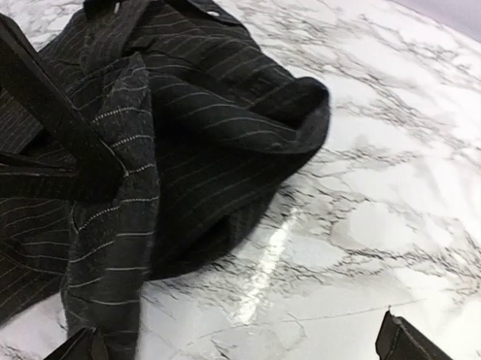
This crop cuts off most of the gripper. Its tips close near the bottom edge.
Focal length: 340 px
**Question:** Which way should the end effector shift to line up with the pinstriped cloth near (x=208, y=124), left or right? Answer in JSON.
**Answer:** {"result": "left"}

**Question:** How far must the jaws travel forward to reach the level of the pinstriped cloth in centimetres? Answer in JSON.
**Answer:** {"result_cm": 14.0}

